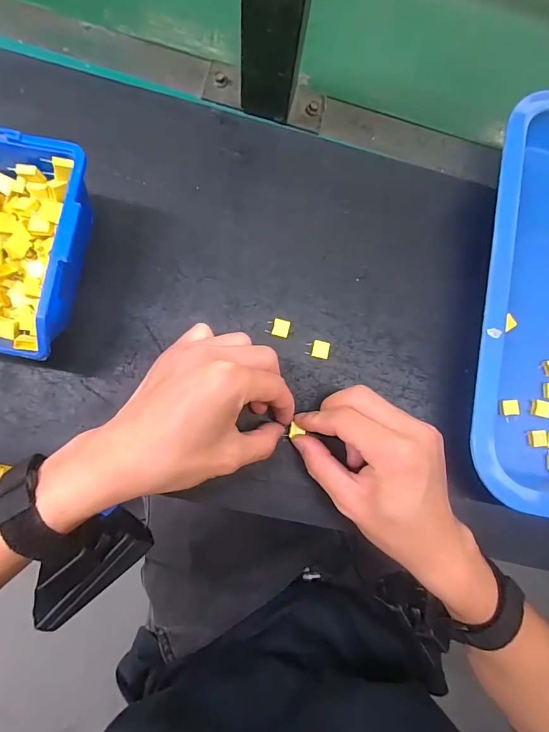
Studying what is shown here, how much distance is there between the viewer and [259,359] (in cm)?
26.0

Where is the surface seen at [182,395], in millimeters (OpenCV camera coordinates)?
(-54, 17, 225)

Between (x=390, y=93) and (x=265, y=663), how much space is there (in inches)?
22.22

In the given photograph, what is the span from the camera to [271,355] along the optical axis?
26.9cm

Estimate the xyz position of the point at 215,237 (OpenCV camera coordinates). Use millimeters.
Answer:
(-47, -103, 310)

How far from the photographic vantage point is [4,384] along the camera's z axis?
0.279 m

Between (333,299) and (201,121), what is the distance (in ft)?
0.601

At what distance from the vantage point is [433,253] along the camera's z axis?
33.0cm

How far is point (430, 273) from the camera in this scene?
12.85 inches

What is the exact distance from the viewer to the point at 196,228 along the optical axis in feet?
1.018

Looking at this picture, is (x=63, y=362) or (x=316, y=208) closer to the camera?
(x=63, y=362)

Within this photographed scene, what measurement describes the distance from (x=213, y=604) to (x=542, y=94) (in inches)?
22.04

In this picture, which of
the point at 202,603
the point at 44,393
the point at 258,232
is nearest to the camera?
the point at 44,393

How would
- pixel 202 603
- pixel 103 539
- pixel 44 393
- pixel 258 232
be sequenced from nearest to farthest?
pixel 103 539, pixel 44 393, pixel 258 232, pixel 202 603

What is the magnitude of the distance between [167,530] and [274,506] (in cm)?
17.9

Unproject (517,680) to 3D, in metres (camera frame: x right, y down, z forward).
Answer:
(0.180, 0.233, 0.279)

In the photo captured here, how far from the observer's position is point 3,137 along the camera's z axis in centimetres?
23.8

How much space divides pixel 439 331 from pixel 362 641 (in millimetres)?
352

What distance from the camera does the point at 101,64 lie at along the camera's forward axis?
0.323 meters

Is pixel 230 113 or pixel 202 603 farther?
pixel 202 603

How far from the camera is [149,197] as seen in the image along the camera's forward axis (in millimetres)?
311

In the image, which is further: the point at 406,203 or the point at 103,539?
the point at 406,203

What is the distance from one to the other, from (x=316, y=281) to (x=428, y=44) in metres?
0.271
